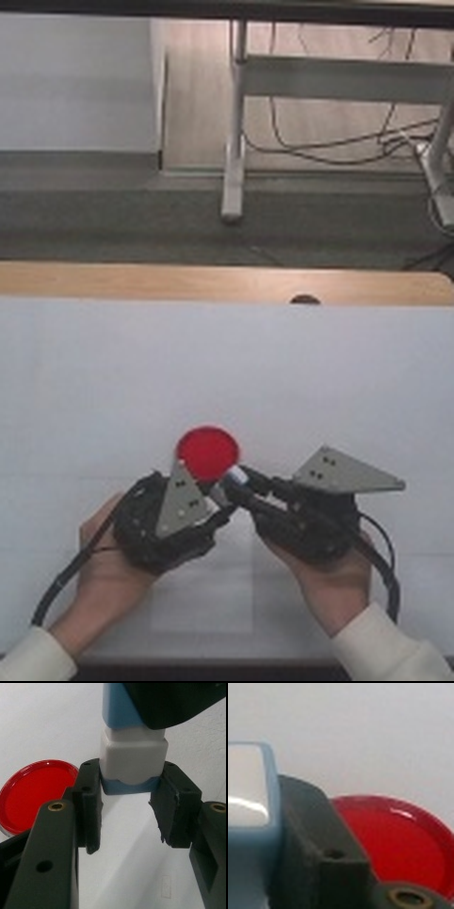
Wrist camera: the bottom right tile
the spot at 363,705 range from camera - 350 millimeters
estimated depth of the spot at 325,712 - 344 millimeters
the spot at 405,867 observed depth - 225 millimeters
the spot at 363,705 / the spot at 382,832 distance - 132 millimeters
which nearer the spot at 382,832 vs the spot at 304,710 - the spot at 382,832
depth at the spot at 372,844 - 235 millimeters
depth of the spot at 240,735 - 327 millimeters
